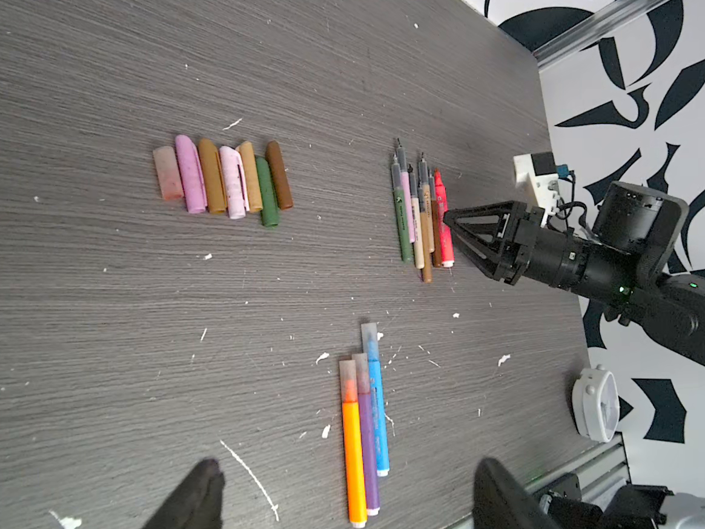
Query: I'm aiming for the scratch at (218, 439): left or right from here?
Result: Left.
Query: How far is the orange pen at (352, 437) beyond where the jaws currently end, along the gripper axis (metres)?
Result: 0.200m.
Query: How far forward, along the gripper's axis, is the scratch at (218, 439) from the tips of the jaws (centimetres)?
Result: 15.5cm.
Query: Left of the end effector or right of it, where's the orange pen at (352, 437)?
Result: Right.
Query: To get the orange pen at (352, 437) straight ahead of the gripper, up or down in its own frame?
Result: Down.
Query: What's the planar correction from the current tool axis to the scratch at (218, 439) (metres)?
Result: Left: 0.092m, then down: 0.168m.
